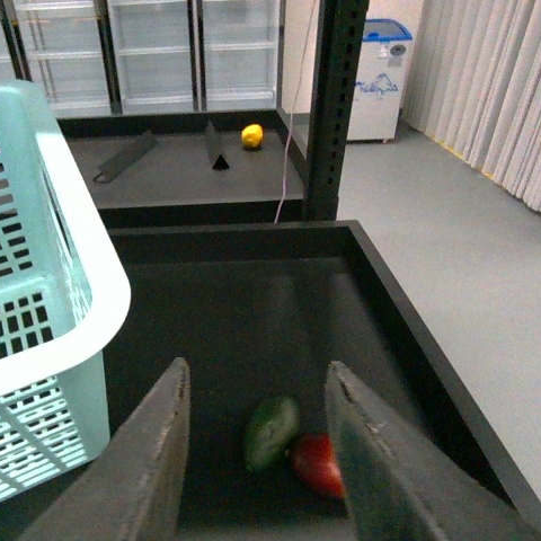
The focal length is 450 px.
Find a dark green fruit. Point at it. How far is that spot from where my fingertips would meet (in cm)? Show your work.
Where the fingertips would meet: pixel (254, 376), depth ≈ 10.0 cm
Dark green fruit: pixel (272, 431), depth ≈ 49.9 cm
Ahead = object depth − fingertip depth = 49.9 − 10.0 = 39.9 cm
Right of the fingertips ≈ 5.2 cm
Down from the fingertips ≈ 15.0 cm
Total distance = √(ahead² + right² + down²) = √(39.9² + 5.2² + 15.0²) = 42.9 cm
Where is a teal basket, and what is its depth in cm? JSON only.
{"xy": [27, 315], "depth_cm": 43.1}
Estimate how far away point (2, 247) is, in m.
0.41
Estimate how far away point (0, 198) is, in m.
0.40
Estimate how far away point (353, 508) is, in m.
0.08
